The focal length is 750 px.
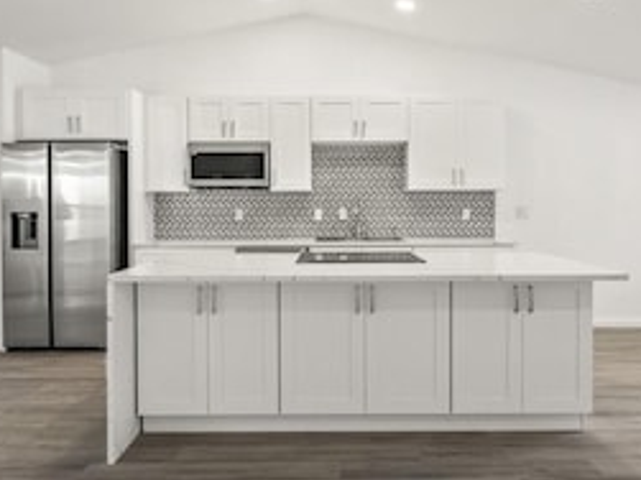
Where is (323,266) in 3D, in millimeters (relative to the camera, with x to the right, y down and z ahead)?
(14, 132, 3838)

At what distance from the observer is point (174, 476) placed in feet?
10.8

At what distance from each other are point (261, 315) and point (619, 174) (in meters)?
4.42

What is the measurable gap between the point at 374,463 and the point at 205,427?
0.95 metres

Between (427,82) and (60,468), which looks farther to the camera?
(427,82)

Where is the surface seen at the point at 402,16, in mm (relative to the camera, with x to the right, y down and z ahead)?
(675, -1849, 6125)

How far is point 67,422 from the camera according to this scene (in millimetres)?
4101

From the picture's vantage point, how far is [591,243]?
22.5 ft

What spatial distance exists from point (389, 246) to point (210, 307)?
260 centimetres

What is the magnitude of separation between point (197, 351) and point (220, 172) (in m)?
2.70

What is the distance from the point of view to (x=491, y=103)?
20.6 feet

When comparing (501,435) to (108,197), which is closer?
(501,435)

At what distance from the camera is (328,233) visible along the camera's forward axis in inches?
257

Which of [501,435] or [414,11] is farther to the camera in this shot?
[414,11]

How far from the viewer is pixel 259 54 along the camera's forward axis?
6.68 meters

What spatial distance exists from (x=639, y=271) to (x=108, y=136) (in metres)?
4.85

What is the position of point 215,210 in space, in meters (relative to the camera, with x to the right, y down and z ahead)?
(-0.91, -0.27, 6.57)

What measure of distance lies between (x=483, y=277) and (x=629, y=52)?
3.25 m

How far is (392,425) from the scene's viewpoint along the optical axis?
153 inches

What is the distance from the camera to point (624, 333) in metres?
6.59

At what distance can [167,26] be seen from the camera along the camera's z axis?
6.20 meters
